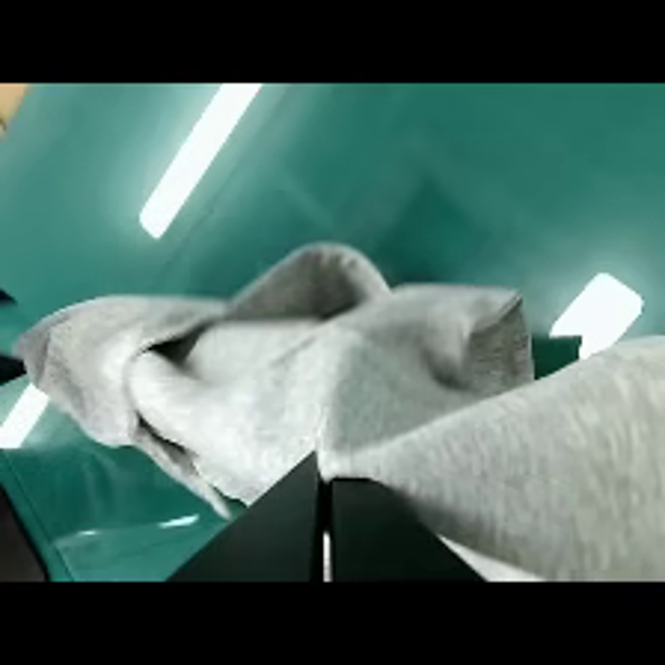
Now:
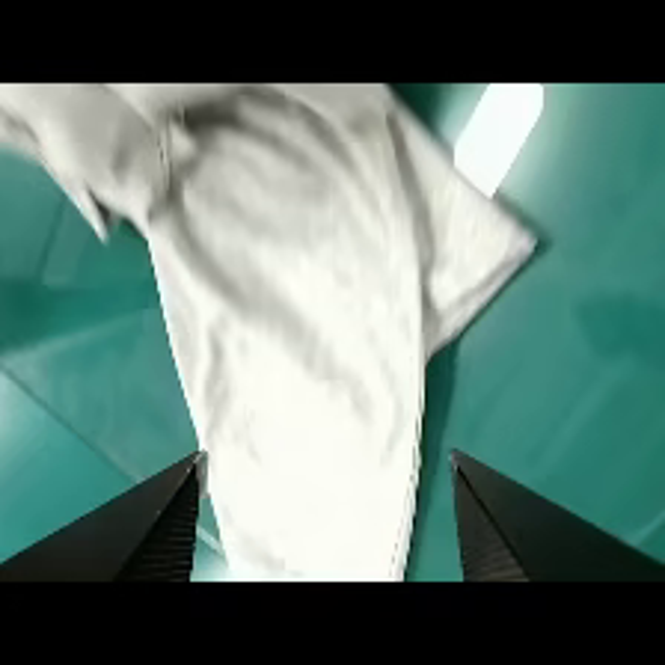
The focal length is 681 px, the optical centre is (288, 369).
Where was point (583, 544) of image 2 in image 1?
on the gripper
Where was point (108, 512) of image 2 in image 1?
on the gripper
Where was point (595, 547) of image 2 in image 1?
on the gripper
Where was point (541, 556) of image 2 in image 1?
on the gripper
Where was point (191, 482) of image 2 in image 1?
on the gripper
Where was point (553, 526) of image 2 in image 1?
on the gripper
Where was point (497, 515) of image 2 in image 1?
on the gripper
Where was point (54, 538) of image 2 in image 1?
on the gripper
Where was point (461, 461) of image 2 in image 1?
on the gripper
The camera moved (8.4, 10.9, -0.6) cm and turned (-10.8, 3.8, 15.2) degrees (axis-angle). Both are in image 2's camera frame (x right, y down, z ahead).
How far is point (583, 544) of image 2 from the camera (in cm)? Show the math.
In image 1: it moves with the camera, so can't triangulate
Estimated depth ≈ 11.2 cm
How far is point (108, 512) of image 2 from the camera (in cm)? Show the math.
In image 1: it moves with the camera, so can't triangulate
Estimated depth ≈ 13.2 cm
